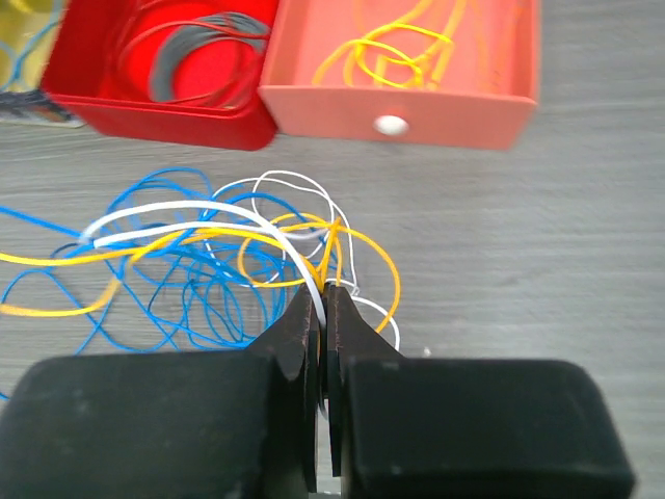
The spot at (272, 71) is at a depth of 29.8 centimetres.
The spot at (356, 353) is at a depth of 8.0 centimetres.
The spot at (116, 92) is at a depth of 37.6 centimetres.
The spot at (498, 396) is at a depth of 3.2 centimetres.
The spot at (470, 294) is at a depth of 29.3 centimetres.
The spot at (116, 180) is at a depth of 35.7 centimetres.
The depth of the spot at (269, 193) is 33.3 centimetres.
